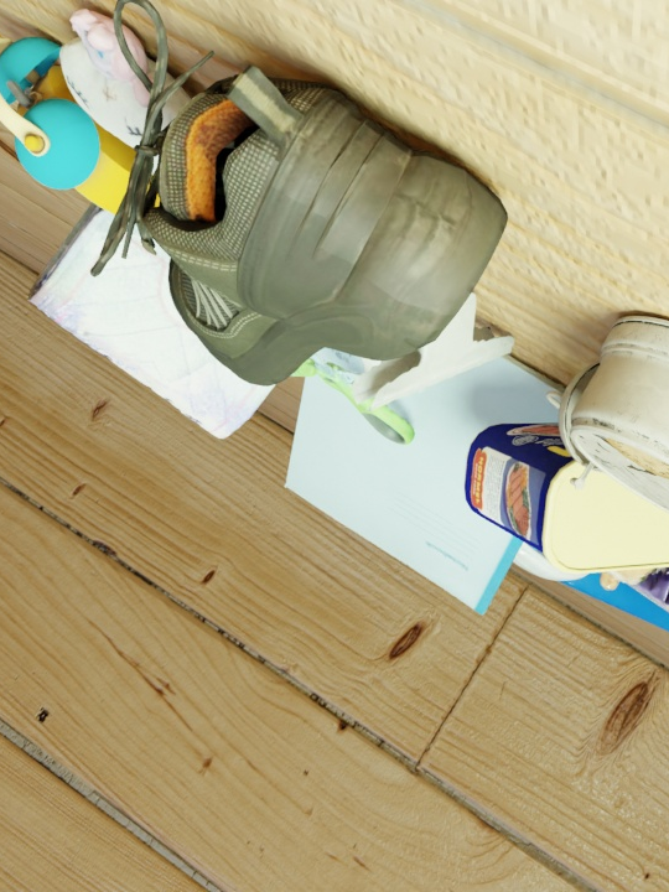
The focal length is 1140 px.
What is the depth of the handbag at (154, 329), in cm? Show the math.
Endpoints: (59, 250), (266, 397)
Physical span ≈ 16.3 cm
Apparent span = sqrt((266 - 59)^2 + (397 - 250)^2) = 254 px
Distance = focal length * physical span / apparent span = 1140 * 16.3 / 254 = 73.2 cm
